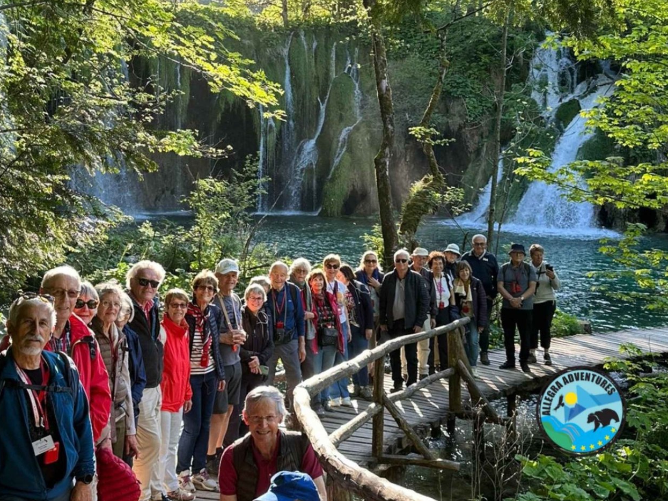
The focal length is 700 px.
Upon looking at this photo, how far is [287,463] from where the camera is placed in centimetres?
327

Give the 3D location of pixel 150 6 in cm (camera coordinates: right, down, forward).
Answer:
(-150, -200, 579)

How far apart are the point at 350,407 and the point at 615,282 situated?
1288cm

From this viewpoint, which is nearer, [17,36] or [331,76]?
[17,36]

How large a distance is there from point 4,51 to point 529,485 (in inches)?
270

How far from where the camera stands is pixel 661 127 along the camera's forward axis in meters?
8.10

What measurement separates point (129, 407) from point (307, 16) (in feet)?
80.9

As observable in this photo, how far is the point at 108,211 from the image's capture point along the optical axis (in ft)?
23.6

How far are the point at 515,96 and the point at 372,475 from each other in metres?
21.6

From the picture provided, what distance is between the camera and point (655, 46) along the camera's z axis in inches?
297

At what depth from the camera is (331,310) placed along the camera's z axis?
7.00m

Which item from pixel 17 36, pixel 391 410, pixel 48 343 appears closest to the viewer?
pixel 48 343

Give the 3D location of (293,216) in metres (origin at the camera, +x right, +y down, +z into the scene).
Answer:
(-1.55, -1.27, 26.70)

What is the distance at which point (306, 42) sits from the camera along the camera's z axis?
27287 mm

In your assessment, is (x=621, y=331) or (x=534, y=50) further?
(x=534, y=50)

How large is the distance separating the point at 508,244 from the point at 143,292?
690 inches

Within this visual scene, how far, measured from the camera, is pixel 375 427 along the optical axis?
629 cm

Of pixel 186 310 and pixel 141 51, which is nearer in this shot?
pixel 186 310

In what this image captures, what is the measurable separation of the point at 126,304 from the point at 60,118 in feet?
8.43

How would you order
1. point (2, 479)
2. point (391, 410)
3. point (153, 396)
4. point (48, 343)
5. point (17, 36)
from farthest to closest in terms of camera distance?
point (17, 36) > point (391, 410) > point (153, 396) > point (48, 343) > point (2, 479)

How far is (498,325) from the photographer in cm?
1289

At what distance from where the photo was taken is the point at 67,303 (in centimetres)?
331

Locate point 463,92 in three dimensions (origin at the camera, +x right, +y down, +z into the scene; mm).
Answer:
(4985, -6064, 26875)
